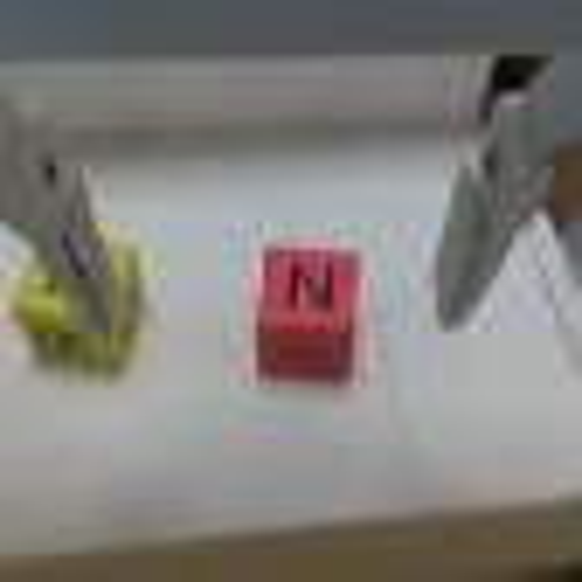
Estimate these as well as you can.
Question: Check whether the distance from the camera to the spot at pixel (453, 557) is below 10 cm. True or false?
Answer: False.

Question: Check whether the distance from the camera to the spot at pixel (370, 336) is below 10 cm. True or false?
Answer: False.

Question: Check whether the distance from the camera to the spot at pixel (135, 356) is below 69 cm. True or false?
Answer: True.

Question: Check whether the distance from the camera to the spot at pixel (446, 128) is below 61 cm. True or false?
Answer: True.

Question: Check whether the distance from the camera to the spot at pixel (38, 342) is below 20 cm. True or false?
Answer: False.

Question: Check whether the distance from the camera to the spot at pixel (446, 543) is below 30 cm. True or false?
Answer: True.

